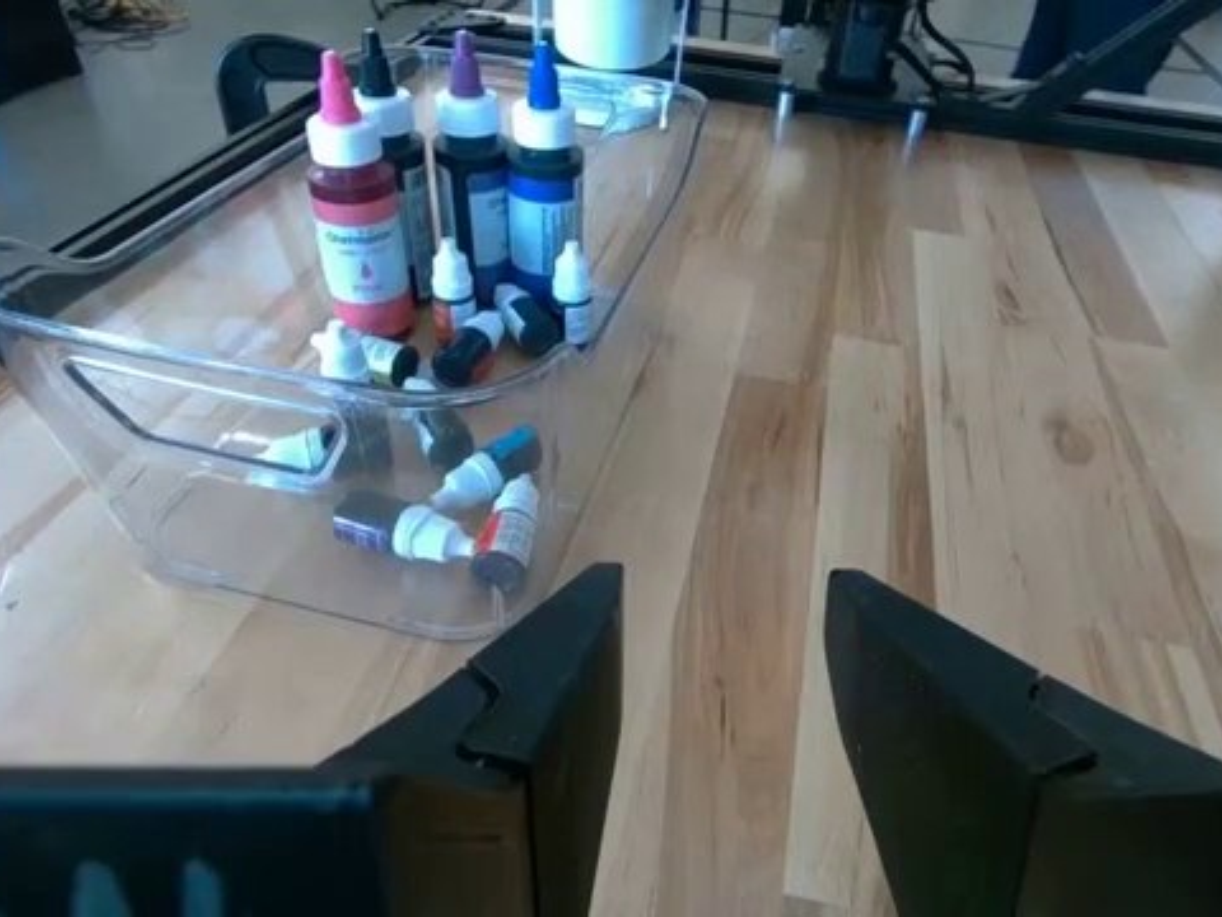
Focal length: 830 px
The maximum extent of the larger red bottle at pixel (350, 177) is roughly 116 millimetres.
In reality, the larger red bottle at pixel (350, 177) is 34 millimetres wide.
From the viewpoint of this photo, the larger red bottle at pixel (350, 177) is 331 millimetres away.
